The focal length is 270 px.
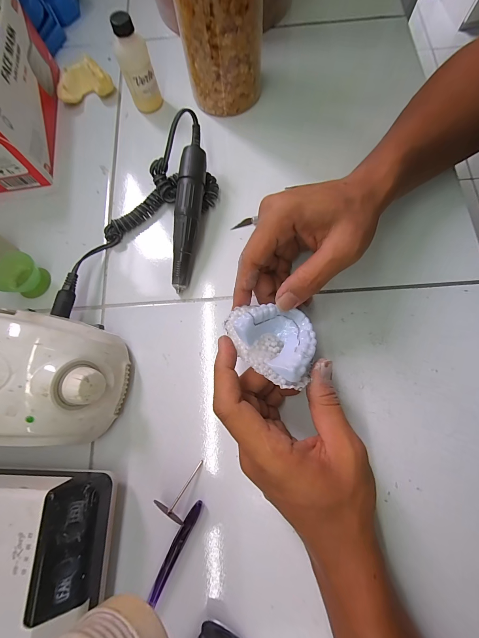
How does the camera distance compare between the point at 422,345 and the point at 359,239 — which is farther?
the point at 422,345

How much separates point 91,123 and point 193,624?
0.54 m

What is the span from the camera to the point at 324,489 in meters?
0.17

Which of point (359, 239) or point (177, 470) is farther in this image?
point (177, 470)

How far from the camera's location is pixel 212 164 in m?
0.33

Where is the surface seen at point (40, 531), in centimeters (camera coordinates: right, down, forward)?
(-13.0, 13.9, 17.7)

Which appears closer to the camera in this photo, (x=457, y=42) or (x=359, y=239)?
(x=359, y=239)

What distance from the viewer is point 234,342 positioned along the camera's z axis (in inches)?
8.33

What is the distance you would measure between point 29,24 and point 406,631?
0.68 metres

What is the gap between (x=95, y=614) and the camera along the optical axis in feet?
0.41

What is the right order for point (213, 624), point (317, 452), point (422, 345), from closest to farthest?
1. point (317, 452)
2. point (213, 624)
3. point (422, 345)

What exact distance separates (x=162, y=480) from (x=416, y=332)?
278mm

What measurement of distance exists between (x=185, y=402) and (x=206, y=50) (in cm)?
36.0

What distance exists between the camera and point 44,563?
0.570ft

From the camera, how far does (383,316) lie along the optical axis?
27.2 cm

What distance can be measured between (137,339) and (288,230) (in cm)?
18.0

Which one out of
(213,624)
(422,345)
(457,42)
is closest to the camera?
(213,624)

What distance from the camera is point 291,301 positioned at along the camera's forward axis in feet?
0.72

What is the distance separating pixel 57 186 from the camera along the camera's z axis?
1.081 ft

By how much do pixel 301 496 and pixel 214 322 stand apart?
0.17m

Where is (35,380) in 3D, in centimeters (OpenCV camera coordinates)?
(-14.8, 4.5, 19.8)

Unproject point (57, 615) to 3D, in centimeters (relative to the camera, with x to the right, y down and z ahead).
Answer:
(-11.6, 19.0, 17.4)

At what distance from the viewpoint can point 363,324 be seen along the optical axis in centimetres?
27.1
